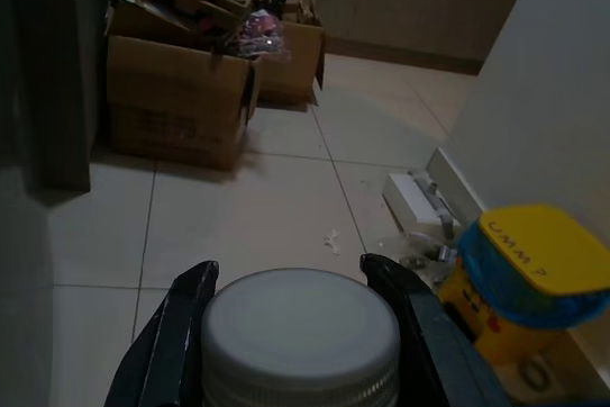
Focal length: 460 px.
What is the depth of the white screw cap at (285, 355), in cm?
7.3
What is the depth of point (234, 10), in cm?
118.7
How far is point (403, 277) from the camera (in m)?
0.092
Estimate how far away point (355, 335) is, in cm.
7.5
